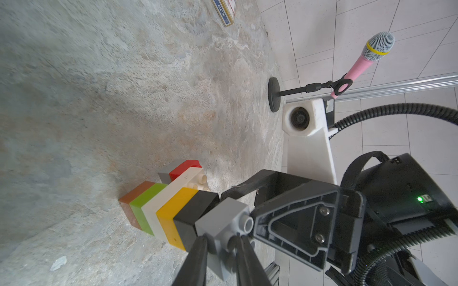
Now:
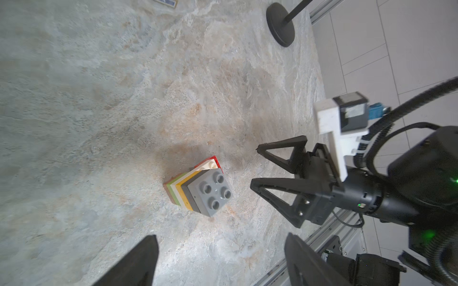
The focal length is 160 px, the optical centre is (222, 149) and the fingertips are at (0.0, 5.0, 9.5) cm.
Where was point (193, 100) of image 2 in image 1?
[212, 106]
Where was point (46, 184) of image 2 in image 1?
[19, 88]
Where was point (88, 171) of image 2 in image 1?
[89, 107]
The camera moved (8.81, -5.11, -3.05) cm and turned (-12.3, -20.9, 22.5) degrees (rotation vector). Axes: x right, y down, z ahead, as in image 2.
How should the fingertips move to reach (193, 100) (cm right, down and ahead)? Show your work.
Same point in image 1: (212, 106)
Lens distortion: small
With the camera's turn undone = (212, 106) rotated by (12.3, 20.9, -22.5) degrees = (247, 61)
Shift in x = 247 - 193 = 54 px
Pixels from centre = 247 - 222 = 25 px
Depth = (focal length × move right - pixels from centre × move ahead) / shift = (160 × 8.81 - 25 × (-3.05)) / 54 = (1409.6 - (-76.25)) / 54 = 1485.85 / 54 = 27.5 cm
Right of the camera ≈ -5.0 cm
Down from the camera ≈ -8.0 cm
From the fingertips = (right, down, depth) - fingertips = (-5.0, -8.0, 27.5) - (0.0, 5.0, 9.5) = (-5.0, -13.0, 18.0) cm
Is that point where the fingertips would close? no
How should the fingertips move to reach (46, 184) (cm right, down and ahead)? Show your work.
Same point in image 1: (19, 88)
Lens distortion: small
With the camera's turn undone = (19, 88) rotated by (12.3, 20.9, -22.5) degrees = (110, 126)
Shift in x = 110 - 46 = 64 px
Pixels from centre = 110 - 222 = -112 px
Depth = (focal length × move right - pixels from centre × move ahead) / shift = (160 × 8.81 - (-112) × (-3.05)) / 64 = (1409.6 - 341.6) / 64 = 1068 / 64 = 16.7 cm
Right of the camera ≈ -18.4 cm
Down from the camera ≈ 3.4 cm
From the fingertips = (right, down, depth) - fingertips = (-18.4, 3.4, 16.7) - (0.0, 5.0, 9.5) = (-18.4, -1.6, 7.2) cm
Is that point where the fingertips would close? no
